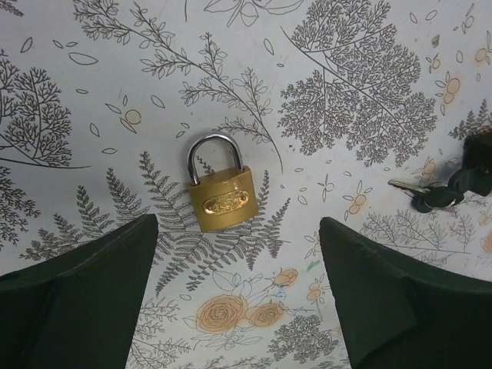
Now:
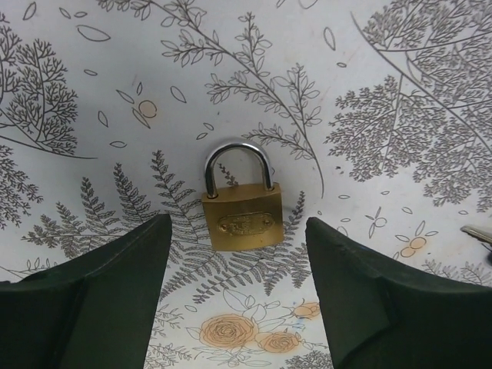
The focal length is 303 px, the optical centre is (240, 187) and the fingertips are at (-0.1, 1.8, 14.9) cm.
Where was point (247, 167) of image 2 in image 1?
[220, 156]
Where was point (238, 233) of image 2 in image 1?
[221, 211]
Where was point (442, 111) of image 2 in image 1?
[356, 92]
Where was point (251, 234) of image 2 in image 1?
[232, 211]
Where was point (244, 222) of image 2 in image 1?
[225, 201]
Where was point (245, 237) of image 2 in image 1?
[227, 215]
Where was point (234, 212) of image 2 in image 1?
[216, 194]
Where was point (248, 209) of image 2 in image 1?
[227, 190]
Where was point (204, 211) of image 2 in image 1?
[191, 197]
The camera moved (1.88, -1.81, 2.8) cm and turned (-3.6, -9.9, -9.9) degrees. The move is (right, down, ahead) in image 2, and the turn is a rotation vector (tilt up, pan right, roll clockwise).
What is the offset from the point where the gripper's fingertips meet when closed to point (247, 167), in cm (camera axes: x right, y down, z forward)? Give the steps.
In image 1: (220, 156)
Lens distortion: small
With the camera's turn undone = (220, 156) rotated by (3.6, 9.9, 9.9) degrees = (280, 138)
Shift in x = 280 - 247 = 33 px
Pixels from centre = 280 - 240 = 40 px
Depth = (focal length * move right - pixels from centre * move ahead) / shift = (303 * 1.88 - 40 * 2.8) / 33 = (569.64 - 112) / 33 = 457.64 / 33 = 13.9 cm
Right of the camera = (x - centre x) * depth / focal length = (247 - 240) * 13.9 / 303 = 0.3 cm
Down from the camera = (y - centre y) * depth / focal length = (167 - 187) * 13.9 / 303 = -0.9 cm
Offset = (right, down, depth) - fingertips = (0.3, -0.9, 13.9) - (-0.1, 1.8, 14.9) = (0.4, -2.7, -1.0) cm
Between the fingers? no
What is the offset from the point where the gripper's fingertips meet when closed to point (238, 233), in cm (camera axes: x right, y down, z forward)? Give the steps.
In image 1: (221, 211)
Lens distortion: small
With the camera's turn undone = (221, 211) rotated by (3.6, 9.9, 9.9) degrees = (271, 193)
Shift in y = 193 - 233 = -40 px
Pixels from centre = 193 - 187 = 6 px
Depth = (focal length * move down - pixels from centre * move ahead) / shift = (303 * (-1.81) - 6 * 2.8) / (-40) = (-548.43 - 16.8) / (-40) = -565.23 / (-40) = 14.1 cm
Right of the camera = (x - centre x) * depth / focal length = (238 - 240) * 14.1 / 303 = -0.1 cm
Down from the camera = (y - centre y) * depth / focal length = (233 - 187) * 14.1 / 303 = 2.1 cm
Offset = (right, down, depth) - fingertips = (-0.1, 2.1, 14.1) - (-0.1, 1.8, 14.9) = (0.0, 0.3, -0.8) cm
Between the fingers? yes
